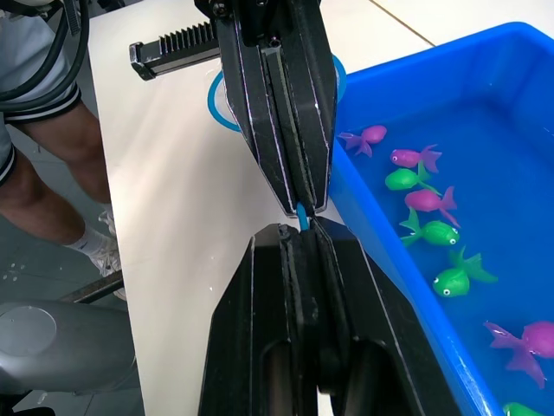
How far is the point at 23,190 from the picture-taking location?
2.398 feet

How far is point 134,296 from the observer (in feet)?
0.88

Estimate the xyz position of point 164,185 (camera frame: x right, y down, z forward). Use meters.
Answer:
(-0.112, -0.021, 0.336)

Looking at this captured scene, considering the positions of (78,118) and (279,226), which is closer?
(279,226)

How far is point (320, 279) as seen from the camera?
6.9cm

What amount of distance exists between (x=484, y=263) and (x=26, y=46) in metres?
0.77

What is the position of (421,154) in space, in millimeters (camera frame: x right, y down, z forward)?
(123, -43, 287)

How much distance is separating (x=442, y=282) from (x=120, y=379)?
392 mm

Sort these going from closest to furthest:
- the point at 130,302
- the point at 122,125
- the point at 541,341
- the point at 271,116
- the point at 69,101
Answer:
the point at 271,116 < the point at 541,341 < the point at 130,302 < the point at 122,125 < the point at 69,101

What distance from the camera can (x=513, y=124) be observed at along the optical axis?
29.3cm

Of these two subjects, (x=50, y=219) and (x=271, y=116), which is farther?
(x=50, y=219)

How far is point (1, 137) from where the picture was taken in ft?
2.04

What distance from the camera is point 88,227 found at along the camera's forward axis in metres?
0.90

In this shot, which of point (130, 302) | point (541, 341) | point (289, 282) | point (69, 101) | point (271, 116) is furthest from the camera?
point (69, 101)

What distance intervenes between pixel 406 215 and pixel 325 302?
215 mm

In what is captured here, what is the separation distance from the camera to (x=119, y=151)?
0.37 m

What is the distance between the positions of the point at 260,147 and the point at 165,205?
24.5cm

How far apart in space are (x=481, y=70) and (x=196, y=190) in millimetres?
282

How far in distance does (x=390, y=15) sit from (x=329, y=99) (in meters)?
0.43

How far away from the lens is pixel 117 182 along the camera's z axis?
341mm

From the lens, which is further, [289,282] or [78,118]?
[78,118]

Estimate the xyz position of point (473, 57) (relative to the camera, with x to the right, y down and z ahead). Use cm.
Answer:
(16.8, -12.6, 28.5)

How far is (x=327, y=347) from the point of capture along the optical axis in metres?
0.06
